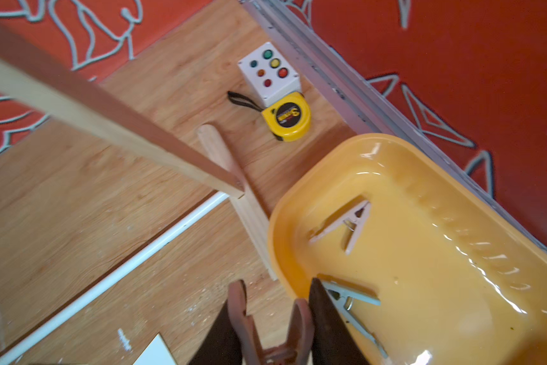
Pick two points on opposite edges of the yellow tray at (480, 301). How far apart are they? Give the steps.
Actual size ≈ 14.7 cm
Edges: (384, 346), (492, 210)
Size in pixels = √((492 - 384)² + (346 - 210)²) = 174 px
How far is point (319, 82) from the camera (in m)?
0.327
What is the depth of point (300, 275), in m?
0.222
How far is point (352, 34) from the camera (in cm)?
32.0
